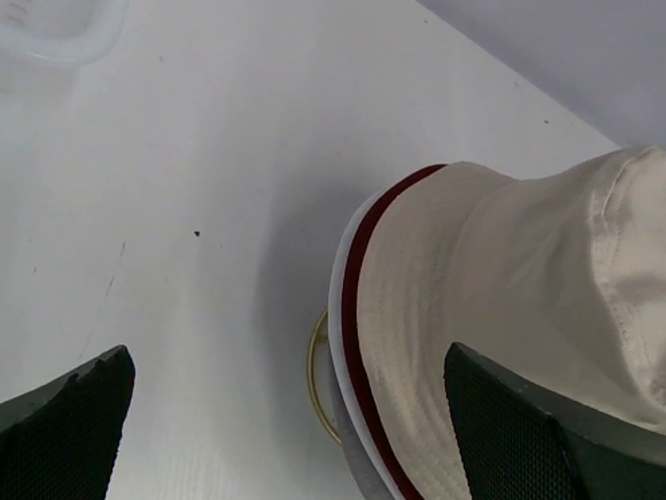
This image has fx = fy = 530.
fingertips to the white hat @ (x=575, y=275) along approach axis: 6.1 centimeters
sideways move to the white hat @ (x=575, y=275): 11.9 centimeters right
